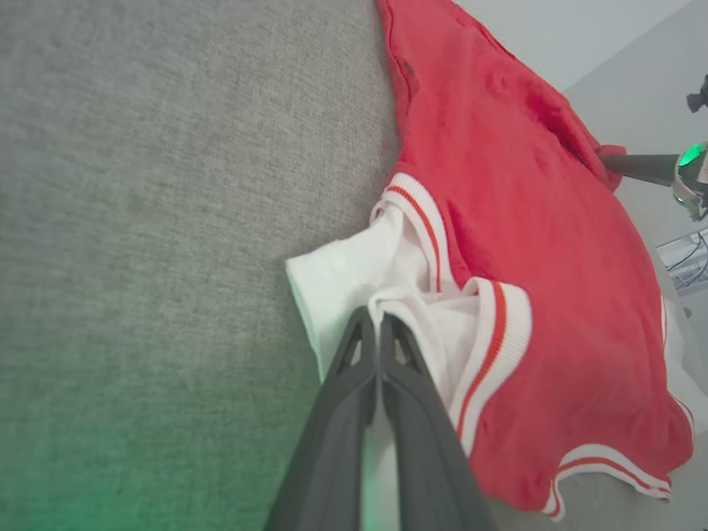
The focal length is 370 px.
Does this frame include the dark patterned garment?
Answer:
no
How far from the camera would you say point (x=195, y=275) is?
Answer:
roughly 100 mm
Find the garment. Give the pixel, then the depth in millimetres.
Answer:
(x=527, y=243), 187 mm
